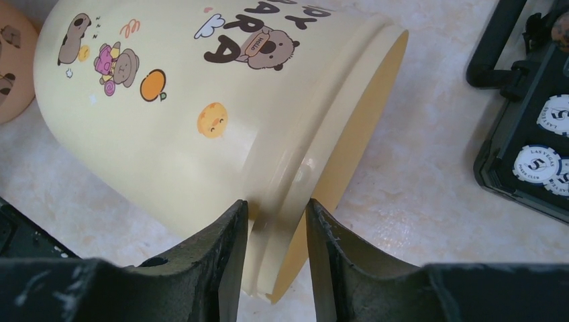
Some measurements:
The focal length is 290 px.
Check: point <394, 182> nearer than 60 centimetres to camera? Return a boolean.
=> true
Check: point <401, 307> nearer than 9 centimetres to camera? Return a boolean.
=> true
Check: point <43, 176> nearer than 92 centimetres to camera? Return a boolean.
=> true
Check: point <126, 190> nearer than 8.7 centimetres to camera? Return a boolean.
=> false
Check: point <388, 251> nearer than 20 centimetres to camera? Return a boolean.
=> false
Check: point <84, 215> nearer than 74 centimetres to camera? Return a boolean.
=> true
